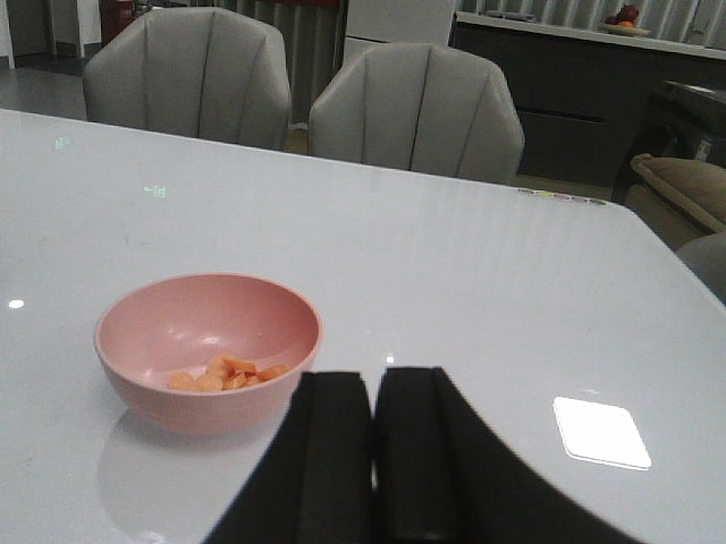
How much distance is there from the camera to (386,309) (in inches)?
19.79

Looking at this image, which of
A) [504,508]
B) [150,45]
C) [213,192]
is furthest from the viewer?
[150,45]

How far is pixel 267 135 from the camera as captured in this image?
4.089 ft

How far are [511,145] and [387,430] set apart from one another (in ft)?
3.712

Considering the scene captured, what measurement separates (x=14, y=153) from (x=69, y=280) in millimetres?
392

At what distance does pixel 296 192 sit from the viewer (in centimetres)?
75.5

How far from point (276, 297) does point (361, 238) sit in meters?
0.250

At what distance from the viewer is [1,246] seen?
1.730 ft

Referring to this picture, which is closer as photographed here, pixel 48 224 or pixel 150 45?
pixel 48 224

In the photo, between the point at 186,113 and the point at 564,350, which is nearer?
the point at 564,350

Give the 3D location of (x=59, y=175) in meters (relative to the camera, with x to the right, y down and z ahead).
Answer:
(-0.389, -0.108, 0.709)

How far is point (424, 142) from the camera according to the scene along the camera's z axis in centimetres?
127.6

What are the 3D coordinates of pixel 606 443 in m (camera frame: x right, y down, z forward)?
(0.163, 0.125, 0.382)

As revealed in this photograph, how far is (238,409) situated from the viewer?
31.0 cm

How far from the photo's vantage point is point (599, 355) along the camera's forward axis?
0.481 metres

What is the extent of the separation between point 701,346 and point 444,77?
0.889 m

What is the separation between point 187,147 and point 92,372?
56.8 cm

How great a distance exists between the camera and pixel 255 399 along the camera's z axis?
1.030 feet

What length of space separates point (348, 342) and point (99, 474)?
19.9cm

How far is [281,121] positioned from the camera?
1.222m

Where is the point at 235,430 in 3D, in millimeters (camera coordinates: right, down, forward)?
(-76, 98, 320)

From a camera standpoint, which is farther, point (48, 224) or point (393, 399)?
point (48, 224)

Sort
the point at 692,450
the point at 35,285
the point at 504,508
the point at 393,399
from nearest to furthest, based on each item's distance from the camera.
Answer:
the point at 504,508, the point at 393,399, the point at 692,450, the point at 35,285
